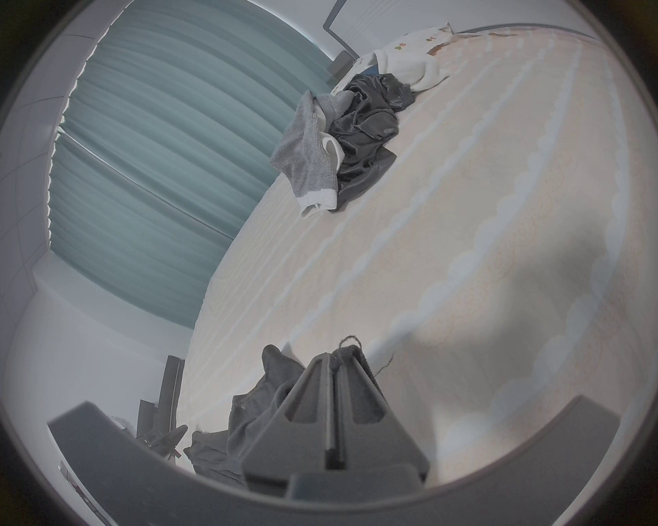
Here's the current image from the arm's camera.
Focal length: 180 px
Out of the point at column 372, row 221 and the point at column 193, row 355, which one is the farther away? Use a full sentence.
Out of the point at column 372, row 221 and the point at column 193, row 355, the one further from the camera is the point at column 193, row 355.
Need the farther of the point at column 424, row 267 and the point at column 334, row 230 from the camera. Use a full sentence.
Of the point at column 424, row 267 and the point at column 334, row 230, the one with the larger depth is the point at column 334, row 230.
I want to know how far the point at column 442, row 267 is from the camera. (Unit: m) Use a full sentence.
The estimated depth of the point at column 442, row 267 from the camera is 0.114 m.
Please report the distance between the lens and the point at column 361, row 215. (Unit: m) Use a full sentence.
The point at column 361, row 215 appears at a camera distance of 0.212 m.
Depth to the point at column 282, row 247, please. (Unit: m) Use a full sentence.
By my estimate, the point at column 282, row 247 is 0.355 m from the camera.
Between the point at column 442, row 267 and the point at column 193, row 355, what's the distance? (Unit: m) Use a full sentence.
From the point at column 442, row 267 to the point at column 193, row 355 it is 1.057 m.
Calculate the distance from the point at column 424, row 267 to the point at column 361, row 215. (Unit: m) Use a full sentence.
The point at column 424, row 267 and the point at column 361, row 215 sit about 0.111 m from each other.
